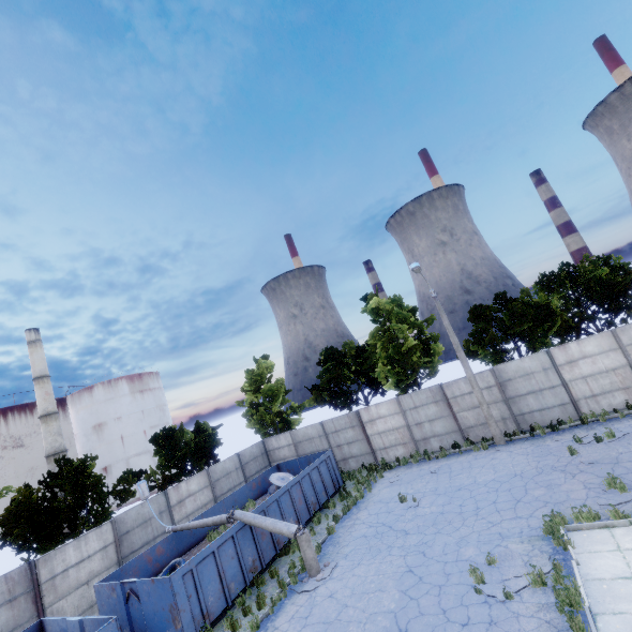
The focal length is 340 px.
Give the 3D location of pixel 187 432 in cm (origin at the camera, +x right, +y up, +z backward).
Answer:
(-942, -860, -2528)

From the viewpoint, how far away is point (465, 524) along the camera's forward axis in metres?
12.0

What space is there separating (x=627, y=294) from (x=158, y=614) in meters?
25.7

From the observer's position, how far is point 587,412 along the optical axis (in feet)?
57.0

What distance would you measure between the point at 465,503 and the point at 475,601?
5235mm

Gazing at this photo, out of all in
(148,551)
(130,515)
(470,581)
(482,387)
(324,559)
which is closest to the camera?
(470,581)

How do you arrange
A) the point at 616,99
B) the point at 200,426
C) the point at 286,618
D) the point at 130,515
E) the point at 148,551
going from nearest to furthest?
the point at 286,618
the point at 148,551
the point at 130,515
the point at 200,426
the point at 616,99

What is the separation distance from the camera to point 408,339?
22021 millimetres

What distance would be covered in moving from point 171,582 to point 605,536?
12.5 m

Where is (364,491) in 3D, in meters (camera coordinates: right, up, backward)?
(2.66, -9.59, -18.81)

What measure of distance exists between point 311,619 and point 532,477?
9630 millimetres

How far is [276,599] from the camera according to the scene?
11.5m

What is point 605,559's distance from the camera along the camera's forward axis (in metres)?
8.30

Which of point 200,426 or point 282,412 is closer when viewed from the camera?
point 200,426

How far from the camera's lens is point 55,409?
139 feet

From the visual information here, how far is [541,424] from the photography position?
720 inches

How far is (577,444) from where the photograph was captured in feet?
49.0

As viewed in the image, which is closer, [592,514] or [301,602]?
[592,514]

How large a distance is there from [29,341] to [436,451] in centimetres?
4936

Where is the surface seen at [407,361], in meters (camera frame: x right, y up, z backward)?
(5.83, -2.94, -21.88)

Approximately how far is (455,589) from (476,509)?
13.8 feet

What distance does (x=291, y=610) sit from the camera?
1087 centimetres

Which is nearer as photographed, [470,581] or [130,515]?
[470,581]
